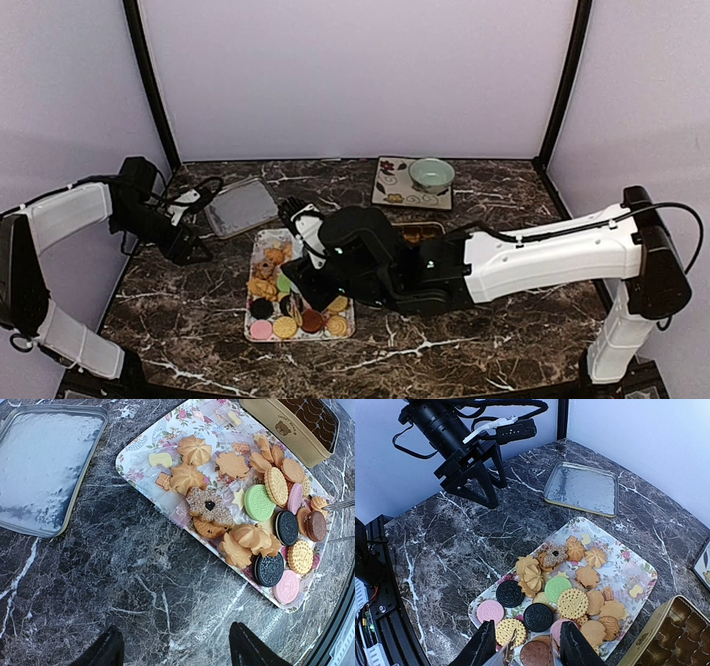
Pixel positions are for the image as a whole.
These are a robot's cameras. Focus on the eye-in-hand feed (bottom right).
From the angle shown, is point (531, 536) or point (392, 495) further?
point (392, 495)

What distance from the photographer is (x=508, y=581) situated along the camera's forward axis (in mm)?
303

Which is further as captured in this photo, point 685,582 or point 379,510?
point 379,510

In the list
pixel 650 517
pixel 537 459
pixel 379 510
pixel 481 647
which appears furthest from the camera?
pixel 537 459

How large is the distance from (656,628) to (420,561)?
43.9 centimetres

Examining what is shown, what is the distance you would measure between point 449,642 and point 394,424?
1.606 ft

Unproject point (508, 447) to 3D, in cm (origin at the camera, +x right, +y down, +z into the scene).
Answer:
(-6.7, -29.4, 60.7)

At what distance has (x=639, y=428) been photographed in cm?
45.2

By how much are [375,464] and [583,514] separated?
0.54m

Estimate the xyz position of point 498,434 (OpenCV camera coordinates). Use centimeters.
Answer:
(-3.7, -12.7, 22.2)

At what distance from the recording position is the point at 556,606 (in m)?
0.28

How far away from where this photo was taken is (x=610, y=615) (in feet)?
0.85

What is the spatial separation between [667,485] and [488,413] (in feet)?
1.95

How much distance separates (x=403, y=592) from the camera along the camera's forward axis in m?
0.31

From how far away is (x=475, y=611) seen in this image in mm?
282

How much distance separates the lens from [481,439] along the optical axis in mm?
241

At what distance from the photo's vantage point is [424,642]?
9.85 inches

